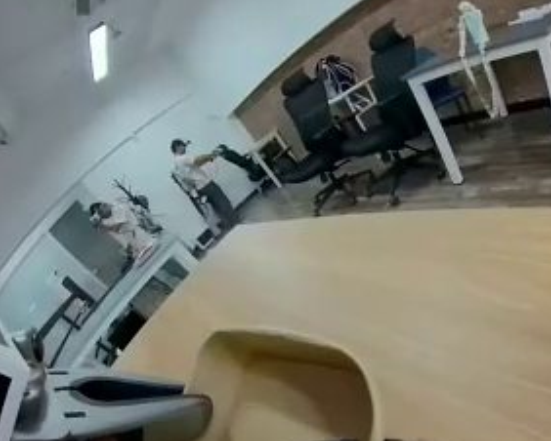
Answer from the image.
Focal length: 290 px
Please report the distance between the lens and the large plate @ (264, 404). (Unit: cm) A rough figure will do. 15cm
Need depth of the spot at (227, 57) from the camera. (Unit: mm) 4013mm
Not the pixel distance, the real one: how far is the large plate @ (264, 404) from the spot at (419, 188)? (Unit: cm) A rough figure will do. 197cm
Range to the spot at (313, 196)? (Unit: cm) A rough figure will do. 320cm
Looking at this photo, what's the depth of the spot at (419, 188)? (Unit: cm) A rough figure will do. 185cm
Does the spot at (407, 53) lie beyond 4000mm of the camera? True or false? False
